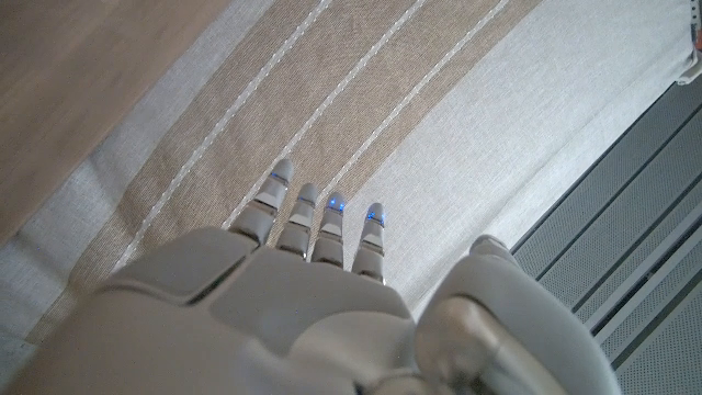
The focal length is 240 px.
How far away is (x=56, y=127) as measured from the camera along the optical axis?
0.980 feet

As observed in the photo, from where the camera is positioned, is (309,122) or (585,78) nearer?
(309,122)

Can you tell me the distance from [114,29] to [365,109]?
0.35m

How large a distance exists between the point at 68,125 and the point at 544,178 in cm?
91.0

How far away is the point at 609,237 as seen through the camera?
0.70 m

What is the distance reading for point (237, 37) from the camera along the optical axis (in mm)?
391

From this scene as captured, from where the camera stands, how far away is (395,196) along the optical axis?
532 millimetres

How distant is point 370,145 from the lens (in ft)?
1.60

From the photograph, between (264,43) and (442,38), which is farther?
(442,38)

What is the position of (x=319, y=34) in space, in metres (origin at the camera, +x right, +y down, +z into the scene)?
(-0.046, -0.268, 0.417)

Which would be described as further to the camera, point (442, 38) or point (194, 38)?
point (442, 38)

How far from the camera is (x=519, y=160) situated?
58.2cm

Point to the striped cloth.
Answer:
(362,99)

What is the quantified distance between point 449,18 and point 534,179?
0.41m

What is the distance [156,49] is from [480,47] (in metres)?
0.55

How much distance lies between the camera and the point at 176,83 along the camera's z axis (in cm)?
38.8

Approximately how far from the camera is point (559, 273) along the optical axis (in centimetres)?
70.6

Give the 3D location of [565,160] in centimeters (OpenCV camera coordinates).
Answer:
(55.3, -10.0, 61.4)
